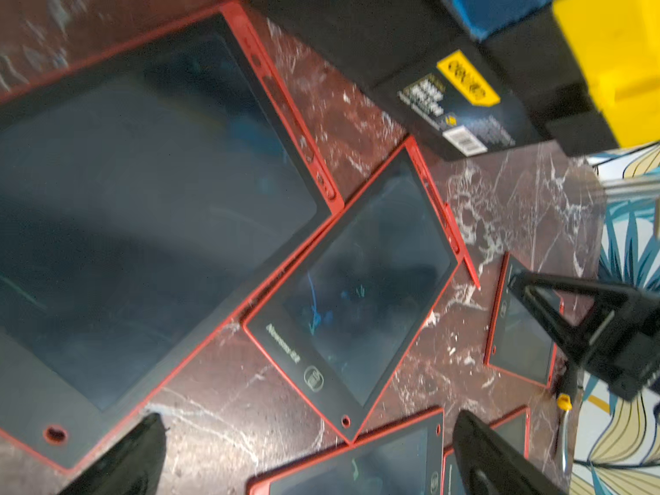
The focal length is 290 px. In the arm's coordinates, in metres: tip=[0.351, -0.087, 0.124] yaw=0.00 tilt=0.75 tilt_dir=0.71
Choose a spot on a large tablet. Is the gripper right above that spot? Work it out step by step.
Large tablet: pixel (105, 206)
Spot straight below the gripper: (211, 344)
Gap right in the image ≈ -0.053 m
Gap up in the image ≈ 0.075 m
Image right, in the arm's axes = (cos(yaw), sin(yaw)) = (cos(0.00), sin(0.00)) = (1.000, 0.000)
Image up, in the arm's axes = (-sin(yaw), cos(yaw)) = (0.000, 1.000)
Move = gap right * image right + gap up * image up = -0.053 * (1.000, 0.000) + 0.075 * (0.000, 1.000) = (-0.053, 0.075) m
Goal = tip + move = (0.351, -0.087) + (-0.053, 0.075) = (0.298, -0.012) m
Length of the move = sqrt((-0.053)^2 + 0.075^2) = 0.092 m
Lined up (within 0.02 m)? 0.092 >= 0.02, so no
